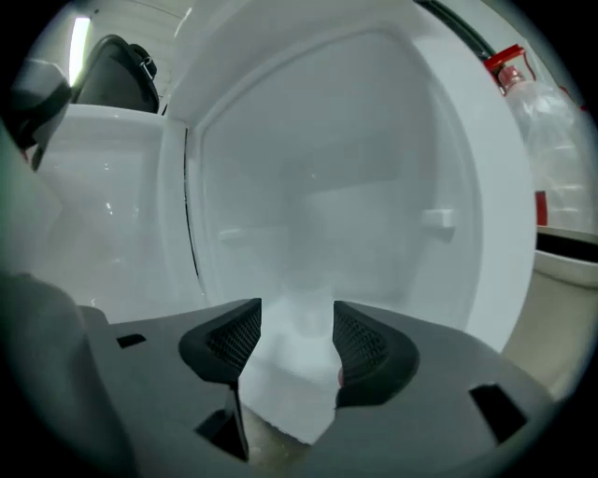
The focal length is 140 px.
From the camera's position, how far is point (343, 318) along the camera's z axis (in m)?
0.074

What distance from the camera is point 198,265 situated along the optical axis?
164 mm

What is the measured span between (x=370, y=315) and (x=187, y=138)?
0.269 meters

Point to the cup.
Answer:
[299,322]

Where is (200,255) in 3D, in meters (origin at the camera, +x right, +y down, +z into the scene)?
(-0.128, 0.027, 0.164)

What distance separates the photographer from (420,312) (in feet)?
0.524

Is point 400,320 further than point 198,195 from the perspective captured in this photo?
No

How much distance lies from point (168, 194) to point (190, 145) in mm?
73

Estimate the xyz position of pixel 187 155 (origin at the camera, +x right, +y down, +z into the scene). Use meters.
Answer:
(-0.148, -0.107, 0.146)

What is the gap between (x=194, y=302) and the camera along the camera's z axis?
0.528ft

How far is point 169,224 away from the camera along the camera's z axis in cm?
13.9

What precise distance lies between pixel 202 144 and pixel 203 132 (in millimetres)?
16

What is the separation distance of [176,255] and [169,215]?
0.167ft

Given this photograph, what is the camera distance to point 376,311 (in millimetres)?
66

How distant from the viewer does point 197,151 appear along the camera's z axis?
14.2 centimetres

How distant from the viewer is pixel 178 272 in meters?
0.147
